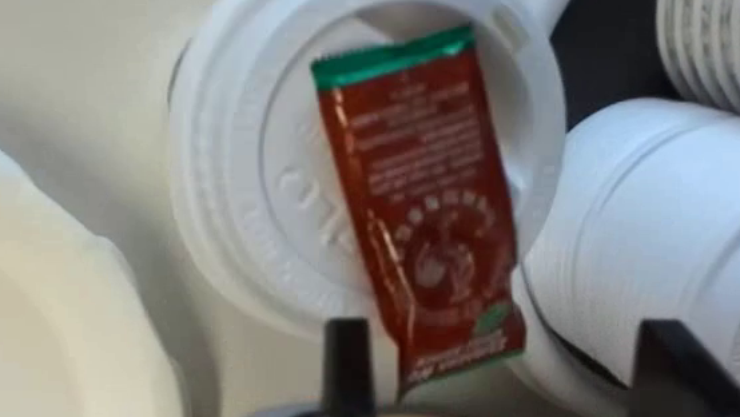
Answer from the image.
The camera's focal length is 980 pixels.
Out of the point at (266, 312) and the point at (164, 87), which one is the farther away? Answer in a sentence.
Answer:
From the camera's viewpoint, the farther of the point at (266, 312) and the point at (164, 87) is the point at (164, 87).
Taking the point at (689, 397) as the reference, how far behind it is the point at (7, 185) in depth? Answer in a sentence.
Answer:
Along the optical axis, the point at (7, 185) is offset behind the point at (689, 397) by 13.2 centimetres.
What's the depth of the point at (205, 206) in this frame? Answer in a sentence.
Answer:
The camera sees the point at (205, 206) at a depth of 19.4 centimetres.
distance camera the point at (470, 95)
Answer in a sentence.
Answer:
Measured from the camera, the point at (470, 95) is 20.5 centimetres away.
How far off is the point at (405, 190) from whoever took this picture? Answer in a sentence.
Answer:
In this image, the depth of the point at (405, 190) is roughly 20.3 centimetres.
